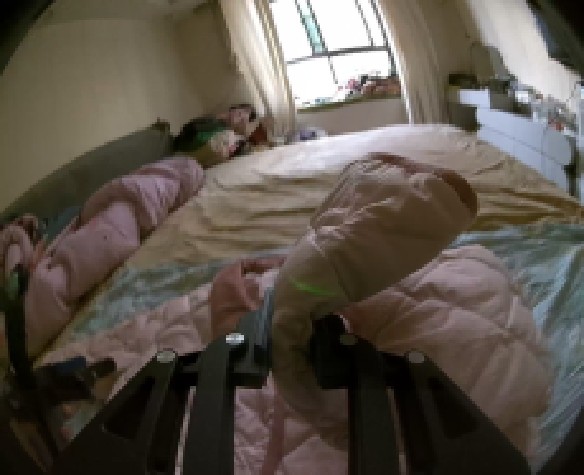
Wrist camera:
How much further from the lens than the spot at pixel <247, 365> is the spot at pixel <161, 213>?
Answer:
about 787 mm
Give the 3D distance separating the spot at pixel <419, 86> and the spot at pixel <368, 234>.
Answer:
about 2569 mm
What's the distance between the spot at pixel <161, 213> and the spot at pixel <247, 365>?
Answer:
about 971 mm
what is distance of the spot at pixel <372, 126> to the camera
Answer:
about 2140 mm
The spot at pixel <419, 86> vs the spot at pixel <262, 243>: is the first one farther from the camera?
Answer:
yes
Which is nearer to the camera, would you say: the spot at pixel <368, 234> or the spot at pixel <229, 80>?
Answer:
the spot at pixel <368, 234>
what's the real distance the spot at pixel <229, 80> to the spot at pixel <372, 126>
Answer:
about 1752 mm
